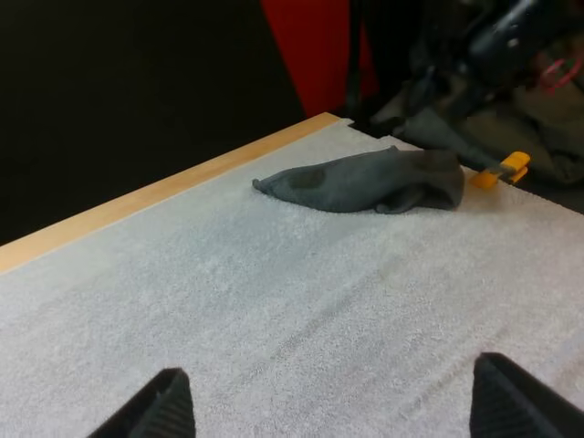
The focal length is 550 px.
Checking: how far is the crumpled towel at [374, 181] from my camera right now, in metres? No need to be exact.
About 0.57 metres from the camera.
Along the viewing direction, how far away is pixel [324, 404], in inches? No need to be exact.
Maybe 15 inches.
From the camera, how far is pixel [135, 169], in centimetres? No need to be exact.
Looks like 69 centimetres.
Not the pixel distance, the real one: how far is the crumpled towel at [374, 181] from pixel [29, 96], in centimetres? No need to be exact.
Somewhere around 37 centimetres.
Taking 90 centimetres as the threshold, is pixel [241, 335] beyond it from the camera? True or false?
False.
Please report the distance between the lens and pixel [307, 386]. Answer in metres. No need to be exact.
The depth is 0.40 metres.
